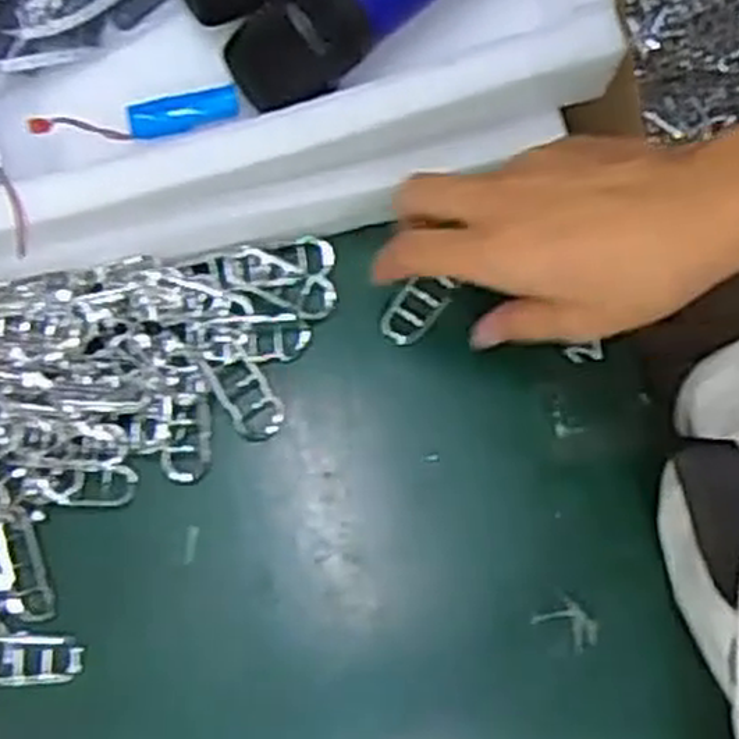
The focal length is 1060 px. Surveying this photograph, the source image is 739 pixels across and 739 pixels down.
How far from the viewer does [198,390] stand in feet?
1.652

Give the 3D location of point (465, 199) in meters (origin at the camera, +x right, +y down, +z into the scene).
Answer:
(0.040, -0.071, 0.446)

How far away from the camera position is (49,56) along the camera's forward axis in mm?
481

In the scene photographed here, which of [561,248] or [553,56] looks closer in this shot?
[561,248]

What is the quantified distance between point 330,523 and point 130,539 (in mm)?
93

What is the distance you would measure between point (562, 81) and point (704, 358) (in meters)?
0.141

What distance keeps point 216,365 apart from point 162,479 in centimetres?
6.0

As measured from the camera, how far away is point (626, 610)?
47.9cm

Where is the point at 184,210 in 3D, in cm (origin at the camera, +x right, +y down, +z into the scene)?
(-8.5, -7.3, 48.4)

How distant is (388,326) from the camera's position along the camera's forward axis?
0.520 m

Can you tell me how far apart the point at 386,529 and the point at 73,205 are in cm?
20.3

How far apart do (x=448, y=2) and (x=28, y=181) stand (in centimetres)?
20.4

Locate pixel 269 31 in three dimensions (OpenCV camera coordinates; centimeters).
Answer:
(-4.3, -14.5, 44.9)

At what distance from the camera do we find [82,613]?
0.482 meters

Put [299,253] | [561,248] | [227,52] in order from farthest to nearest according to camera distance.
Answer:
[299,253] → [227,52] → [561,248]

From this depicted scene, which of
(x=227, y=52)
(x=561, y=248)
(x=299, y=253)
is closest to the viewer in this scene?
(x=561, y=248)

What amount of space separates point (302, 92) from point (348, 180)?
0.184 feet

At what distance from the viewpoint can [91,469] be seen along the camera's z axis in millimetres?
492

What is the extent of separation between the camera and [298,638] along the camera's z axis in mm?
479

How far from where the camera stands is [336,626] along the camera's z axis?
1.576 ft

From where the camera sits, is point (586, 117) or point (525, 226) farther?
point (586, 117)

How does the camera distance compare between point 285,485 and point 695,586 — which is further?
point 285,485

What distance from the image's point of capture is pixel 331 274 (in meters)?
0.528
